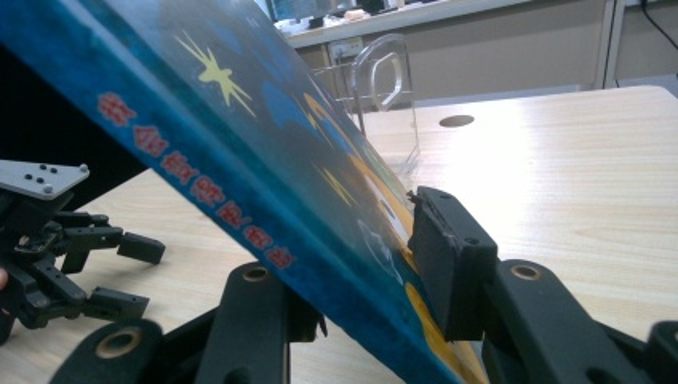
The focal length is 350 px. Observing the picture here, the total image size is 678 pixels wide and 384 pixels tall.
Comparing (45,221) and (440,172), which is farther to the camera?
(440,172)

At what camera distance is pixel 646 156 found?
328 millimetres

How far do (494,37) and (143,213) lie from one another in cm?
150.9

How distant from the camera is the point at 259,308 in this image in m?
0.064

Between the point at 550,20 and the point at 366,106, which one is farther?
the point at 550,20

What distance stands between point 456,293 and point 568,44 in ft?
5.522

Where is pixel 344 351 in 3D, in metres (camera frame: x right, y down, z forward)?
(0.004, 0.100, 0.218)

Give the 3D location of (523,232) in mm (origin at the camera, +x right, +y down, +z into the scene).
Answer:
(146, 32, 273)

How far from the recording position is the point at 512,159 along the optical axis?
0.380 meters

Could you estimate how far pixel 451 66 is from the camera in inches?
62.14

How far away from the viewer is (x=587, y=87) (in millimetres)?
1427

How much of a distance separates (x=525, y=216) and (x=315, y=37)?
66.40 inches

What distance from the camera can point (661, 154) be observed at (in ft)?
1.069

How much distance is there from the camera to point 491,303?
7.3cm

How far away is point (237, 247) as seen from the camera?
35.2cm

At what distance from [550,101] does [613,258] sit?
13.52 inches

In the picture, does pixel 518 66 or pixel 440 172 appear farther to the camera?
pixel 518 66

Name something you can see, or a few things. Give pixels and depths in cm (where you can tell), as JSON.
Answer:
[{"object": "book", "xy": [240, 151]}, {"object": "organizer", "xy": [384, 79], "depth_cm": 31.3}]
